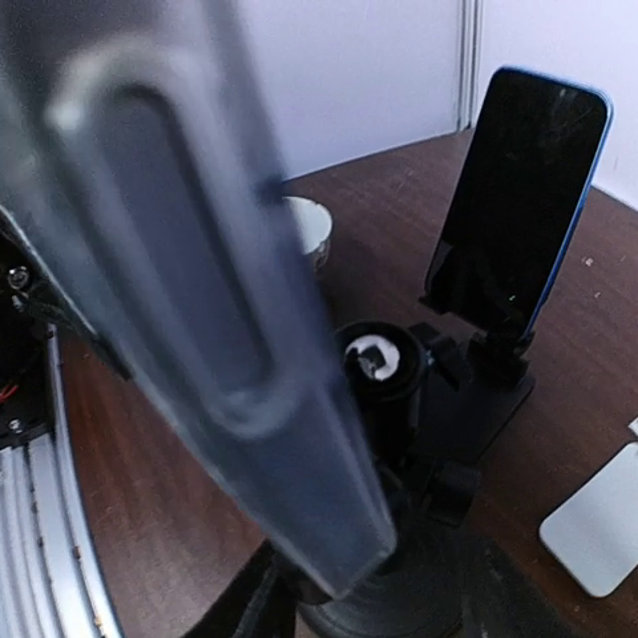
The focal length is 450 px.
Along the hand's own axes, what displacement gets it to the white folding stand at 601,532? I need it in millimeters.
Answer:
Shift 144 mm right, 136 mm down and 104 mm forward.
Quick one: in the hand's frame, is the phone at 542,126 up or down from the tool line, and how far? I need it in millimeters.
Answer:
The gripper's vertical error to the phone at 542,126, expressed in its own frame, is 93 mm up.
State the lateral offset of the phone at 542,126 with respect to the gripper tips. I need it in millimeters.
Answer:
I'd say 85 mm right.
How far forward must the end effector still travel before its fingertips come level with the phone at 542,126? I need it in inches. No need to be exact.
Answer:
7 in along the approach axis.
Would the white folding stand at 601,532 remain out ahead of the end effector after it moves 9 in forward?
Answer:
no
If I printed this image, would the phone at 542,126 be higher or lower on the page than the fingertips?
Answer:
The phone at 542,126 is higher in the image.
